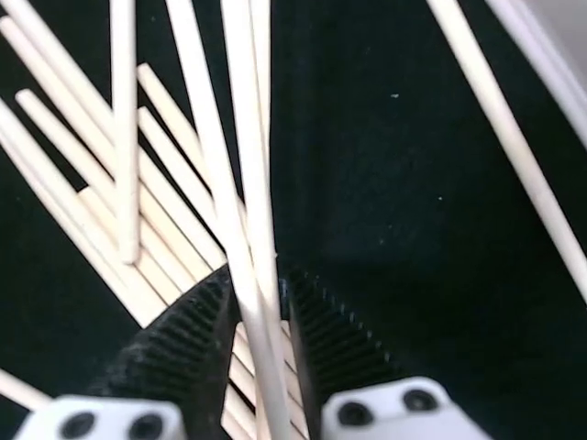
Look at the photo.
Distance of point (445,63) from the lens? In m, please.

about 0.117 meters

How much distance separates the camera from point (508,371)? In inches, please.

about 5.6 inches

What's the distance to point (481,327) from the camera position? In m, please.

about 0.138 meters

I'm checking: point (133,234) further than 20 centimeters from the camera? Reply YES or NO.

NO

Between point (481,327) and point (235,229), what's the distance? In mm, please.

about 88 millimeters

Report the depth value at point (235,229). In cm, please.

about 11.9 centimeters

